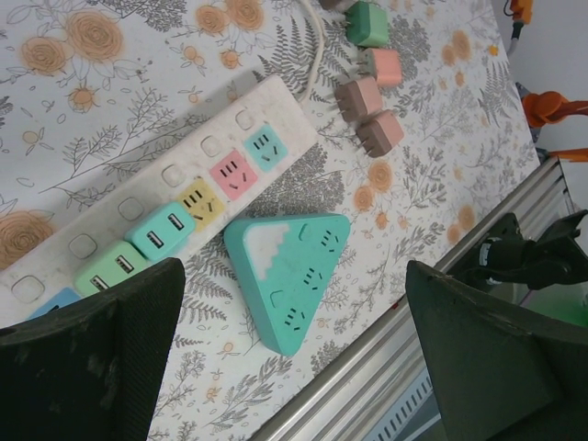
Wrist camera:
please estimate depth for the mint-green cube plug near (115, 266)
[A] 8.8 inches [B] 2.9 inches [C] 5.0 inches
A
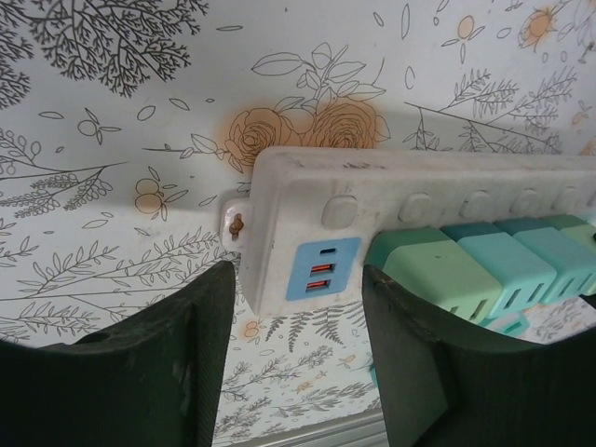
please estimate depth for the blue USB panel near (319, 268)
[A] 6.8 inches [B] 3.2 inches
A
